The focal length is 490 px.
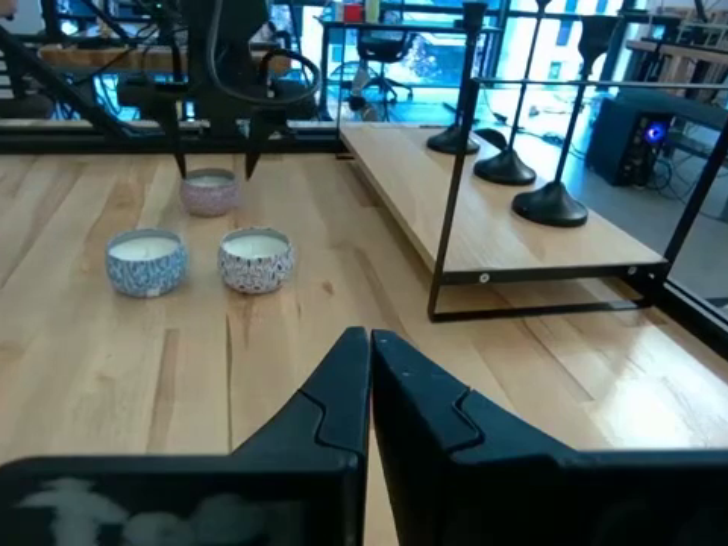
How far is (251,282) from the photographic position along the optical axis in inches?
15.36

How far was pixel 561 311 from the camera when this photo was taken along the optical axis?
1.379ft

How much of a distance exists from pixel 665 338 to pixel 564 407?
13.7 centimetres

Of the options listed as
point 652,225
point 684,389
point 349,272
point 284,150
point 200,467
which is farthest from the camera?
point 652,225

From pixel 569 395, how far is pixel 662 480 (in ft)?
1.06

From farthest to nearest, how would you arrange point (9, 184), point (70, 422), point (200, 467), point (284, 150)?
1. point (284, 150)
2. point (9, 184)
3. point (70, 422)
4. point (200, 467)

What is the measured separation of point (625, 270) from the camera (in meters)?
0.41

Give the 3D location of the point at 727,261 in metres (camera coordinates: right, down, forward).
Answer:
(1.846, -0.059, 2.610)

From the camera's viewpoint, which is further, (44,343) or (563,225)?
(563,225)

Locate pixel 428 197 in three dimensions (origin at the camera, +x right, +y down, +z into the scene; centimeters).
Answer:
(6.3, -7.5, 49.6)

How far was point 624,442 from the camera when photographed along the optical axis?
301 millimetres

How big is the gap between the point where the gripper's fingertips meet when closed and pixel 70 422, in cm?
24.2

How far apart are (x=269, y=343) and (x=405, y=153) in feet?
1.17

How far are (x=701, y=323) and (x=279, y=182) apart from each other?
1.525 ft

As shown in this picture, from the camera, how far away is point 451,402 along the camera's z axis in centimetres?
7.2

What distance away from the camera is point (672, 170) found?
3306mm

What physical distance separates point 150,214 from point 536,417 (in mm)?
421

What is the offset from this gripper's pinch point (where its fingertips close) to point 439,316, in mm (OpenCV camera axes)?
(55, 15, 284)

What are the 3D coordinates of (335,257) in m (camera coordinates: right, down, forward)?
(-0.027, -0.015, 0.466)

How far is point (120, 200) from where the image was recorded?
1.757 ft

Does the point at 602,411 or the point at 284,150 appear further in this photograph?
the point at 284,150

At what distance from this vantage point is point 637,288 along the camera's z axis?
45.2cm

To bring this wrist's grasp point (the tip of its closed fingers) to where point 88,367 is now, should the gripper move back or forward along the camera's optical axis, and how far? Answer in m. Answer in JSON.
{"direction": "forward", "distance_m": 0.197}

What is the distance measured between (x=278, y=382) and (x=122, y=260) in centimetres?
16.0

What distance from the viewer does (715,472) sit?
0.04m

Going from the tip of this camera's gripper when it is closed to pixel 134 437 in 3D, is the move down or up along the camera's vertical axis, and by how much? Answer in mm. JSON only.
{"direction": "down", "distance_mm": 72}
